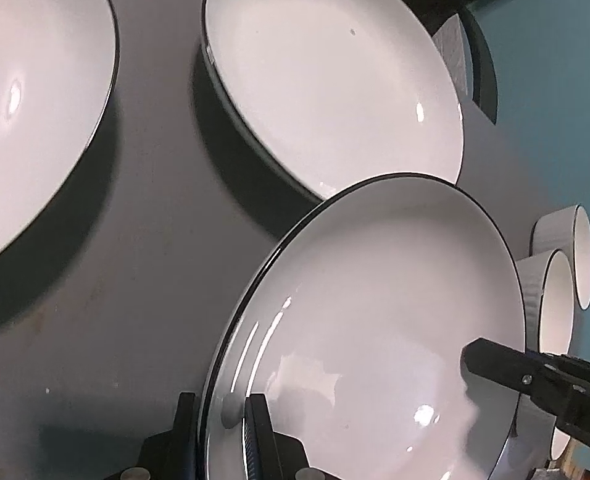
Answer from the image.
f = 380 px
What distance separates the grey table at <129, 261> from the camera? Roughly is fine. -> About 15 centimeters.
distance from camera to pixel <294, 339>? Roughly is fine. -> About 13 centimeters.
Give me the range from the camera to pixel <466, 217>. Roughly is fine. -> About 15 centimeters.
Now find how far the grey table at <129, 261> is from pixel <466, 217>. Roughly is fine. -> About 14 centimeters.
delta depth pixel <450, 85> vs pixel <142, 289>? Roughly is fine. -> About 6 centimeters.
